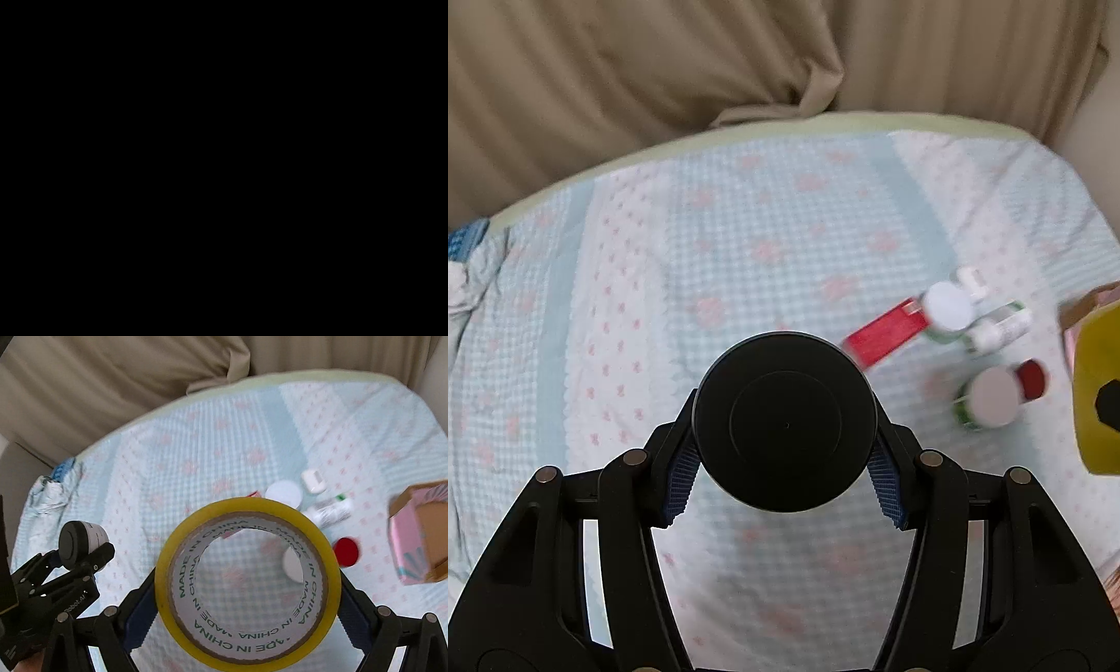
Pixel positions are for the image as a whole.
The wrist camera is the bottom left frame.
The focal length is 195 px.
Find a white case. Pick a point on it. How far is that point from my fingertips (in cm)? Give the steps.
Where the fingertips would meet: at (247, 569), depth ≈ 12.9 cm
White case: at (314, 480), depth ≈ 37.9 cm
Ahead = object depth - fingertip depth = 37.9 - 12.9 = 25.0 cm
Right of the fingertips ≈ 14.0 cm
Down from the fingertips ≈ -10.9 cm
Straight-line distance = √(ahead² + right² + down²) = √(25.0² + 14.0² + (-10.9)²) = 30.7 cm
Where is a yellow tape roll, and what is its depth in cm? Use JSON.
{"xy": [181, 622], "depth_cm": 8.9}
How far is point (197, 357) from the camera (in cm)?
49.3
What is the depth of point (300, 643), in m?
0.08
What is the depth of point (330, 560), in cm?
8.9
